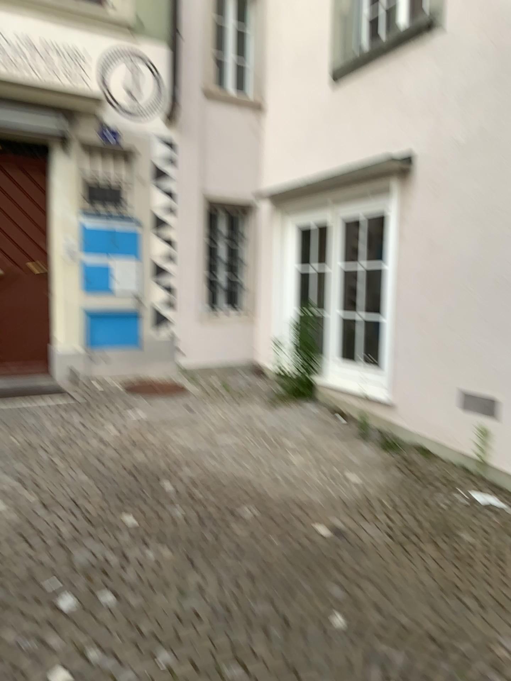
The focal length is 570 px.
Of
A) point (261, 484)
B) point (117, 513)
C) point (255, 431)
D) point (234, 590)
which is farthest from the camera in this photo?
point (255, 431)

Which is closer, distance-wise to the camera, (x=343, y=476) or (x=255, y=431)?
(x=343, y=476)

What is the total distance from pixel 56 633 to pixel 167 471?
1605 millimetres

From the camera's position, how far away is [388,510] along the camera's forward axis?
3467 millimetres

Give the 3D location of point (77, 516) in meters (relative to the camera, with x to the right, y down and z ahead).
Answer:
(-0.99, 0.98, 3.15)

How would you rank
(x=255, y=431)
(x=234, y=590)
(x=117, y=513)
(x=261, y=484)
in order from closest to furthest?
1. (x=234, y=590)
2. (x=117, y=513)
3. (x=261, y=484)
4. (x=255, y=431)

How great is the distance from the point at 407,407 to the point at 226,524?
7.10 feet

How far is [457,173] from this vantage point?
418cm

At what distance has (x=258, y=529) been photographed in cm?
313

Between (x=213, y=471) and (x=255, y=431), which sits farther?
(x=255, y=431)

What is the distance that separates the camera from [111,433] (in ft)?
14.6

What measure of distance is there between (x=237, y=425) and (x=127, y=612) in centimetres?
251

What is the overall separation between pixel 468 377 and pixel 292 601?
231 cm

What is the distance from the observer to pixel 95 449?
4098 mm

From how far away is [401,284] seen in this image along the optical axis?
471 cm

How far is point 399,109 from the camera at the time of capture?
477cm

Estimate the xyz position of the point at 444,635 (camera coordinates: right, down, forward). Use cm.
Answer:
(78, 124, 237)

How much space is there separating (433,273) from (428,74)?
1559 millimetres

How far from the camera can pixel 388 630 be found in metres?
2.38

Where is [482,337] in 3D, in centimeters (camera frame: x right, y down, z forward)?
(159, 0, 403)

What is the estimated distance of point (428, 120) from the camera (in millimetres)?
4441

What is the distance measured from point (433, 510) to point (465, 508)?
225mm

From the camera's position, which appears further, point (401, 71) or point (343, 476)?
point (401, 71)
